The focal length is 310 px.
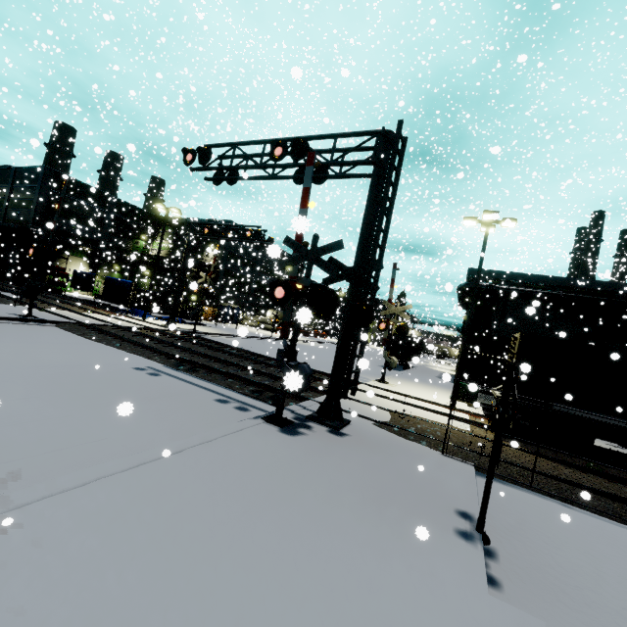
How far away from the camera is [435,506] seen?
5680 mm

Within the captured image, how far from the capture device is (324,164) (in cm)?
993

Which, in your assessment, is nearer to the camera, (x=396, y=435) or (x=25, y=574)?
(x=25, y=574)

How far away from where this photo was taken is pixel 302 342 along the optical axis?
42750mm

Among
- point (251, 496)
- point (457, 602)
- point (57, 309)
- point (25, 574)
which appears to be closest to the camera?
point (25, 574)

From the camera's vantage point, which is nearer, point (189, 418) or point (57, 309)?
point (189, 418)

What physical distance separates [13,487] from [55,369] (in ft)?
21.7

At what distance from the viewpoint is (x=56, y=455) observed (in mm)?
5266

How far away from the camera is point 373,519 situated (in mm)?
4848

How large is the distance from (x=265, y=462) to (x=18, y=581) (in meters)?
3.63

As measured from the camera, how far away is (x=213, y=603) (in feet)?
9.74

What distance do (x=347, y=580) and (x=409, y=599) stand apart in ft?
2.28

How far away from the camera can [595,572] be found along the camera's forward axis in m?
5.12

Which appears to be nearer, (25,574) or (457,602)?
(25,574)

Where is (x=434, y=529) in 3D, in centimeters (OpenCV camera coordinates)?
(190, 339, 493)

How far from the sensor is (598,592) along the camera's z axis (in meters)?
4.76

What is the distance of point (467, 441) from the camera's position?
397 inches

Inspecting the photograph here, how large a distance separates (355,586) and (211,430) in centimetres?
484

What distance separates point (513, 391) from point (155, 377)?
35.3ft

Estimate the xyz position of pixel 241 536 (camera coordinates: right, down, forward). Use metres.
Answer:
(-0.90, 2.78, 3.91)

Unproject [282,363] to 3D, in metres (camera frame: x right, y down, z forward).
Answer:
(-0.80, 1.31, 8.12)

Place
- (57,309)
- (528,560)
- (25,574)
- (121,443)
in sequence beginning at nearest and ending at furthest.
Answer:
(25,574), (528,560), (121,443), (57,309)

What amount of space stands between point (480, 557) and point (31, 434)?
25.5 feet
